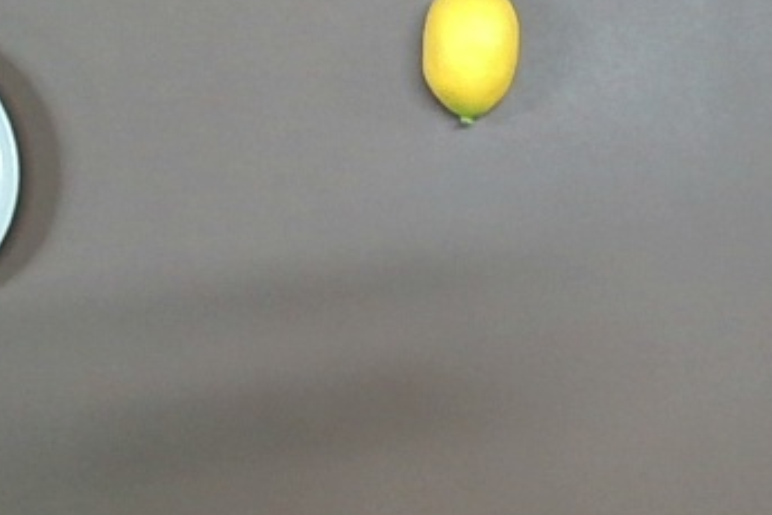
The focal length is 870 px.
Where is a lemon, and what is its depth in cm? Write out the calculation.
Location: (471, 27)
Edge pixels: (424, 50), (518, 50)
Apparent span = 518 − 424 = 94 px
Real span ≈ 6.0 cm
Distance = focal length × real span / apparent span = 870 × 6.0 / 94 = 55.5 cm
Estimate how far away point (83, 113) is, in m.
0.61
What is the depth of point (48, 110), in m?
0.61
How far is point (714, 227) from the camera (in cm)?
61.4
